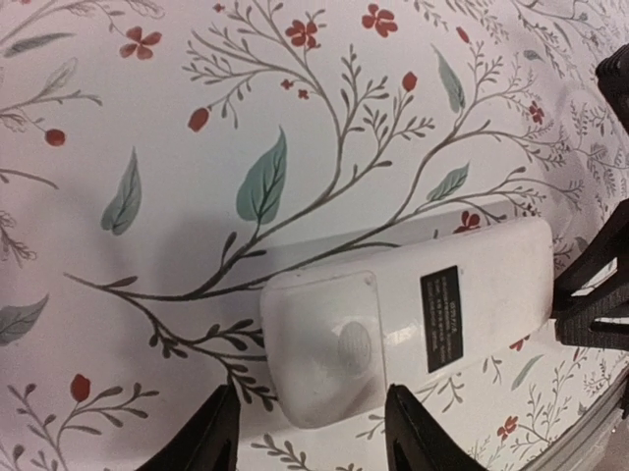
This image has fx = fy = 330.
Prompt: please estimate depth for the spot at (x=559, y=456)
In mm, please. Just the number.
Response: 188

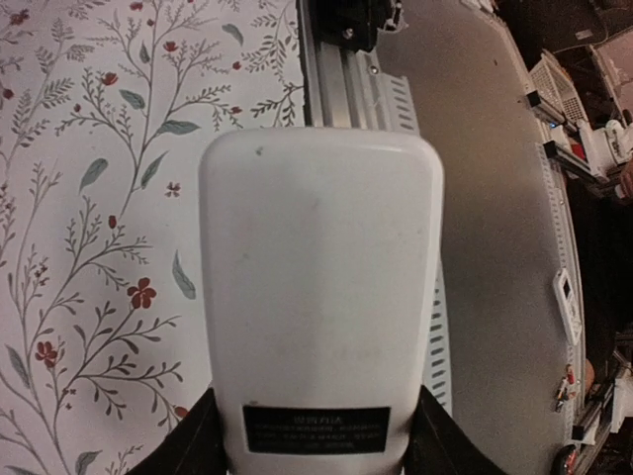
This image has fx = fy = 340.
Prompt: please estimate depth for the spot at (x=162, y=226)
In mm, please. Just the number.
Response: 198

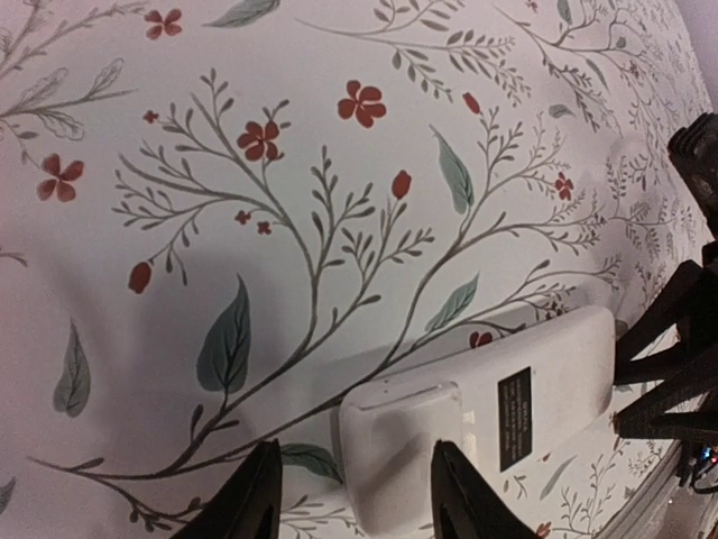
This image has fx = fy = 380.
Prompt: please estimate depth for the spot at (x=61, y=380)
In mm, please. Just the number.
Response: 79

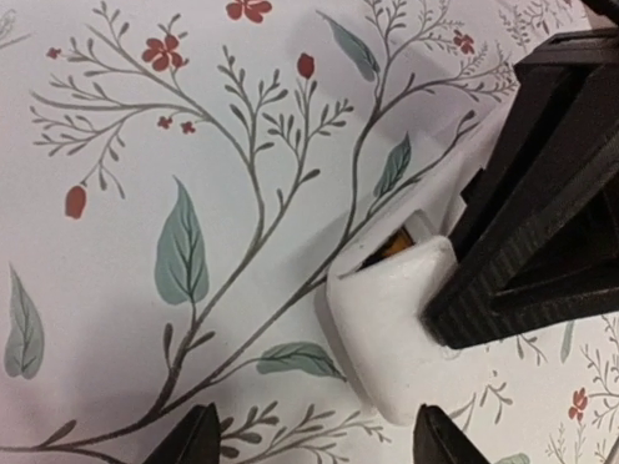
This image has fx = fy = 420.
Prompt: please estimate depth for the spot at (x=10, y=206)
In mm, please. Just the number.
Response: 87

